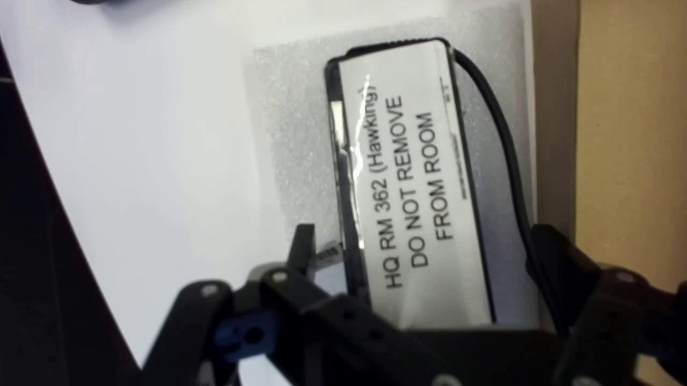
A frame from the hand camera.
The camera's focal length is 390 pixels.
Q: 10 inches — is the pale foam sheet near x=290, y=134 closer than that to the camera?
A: yes
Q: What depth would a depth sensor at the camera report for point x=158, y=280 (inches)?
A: 8.2
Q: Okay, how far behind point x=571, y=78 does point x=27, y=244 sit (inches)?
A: 1.9
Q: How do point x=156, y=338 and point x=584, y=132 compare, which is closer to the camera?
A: point x=156, y=338
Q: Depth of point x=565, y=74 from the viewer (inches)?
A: 6.5
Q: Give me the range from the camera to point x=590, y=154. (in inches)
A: 6.8
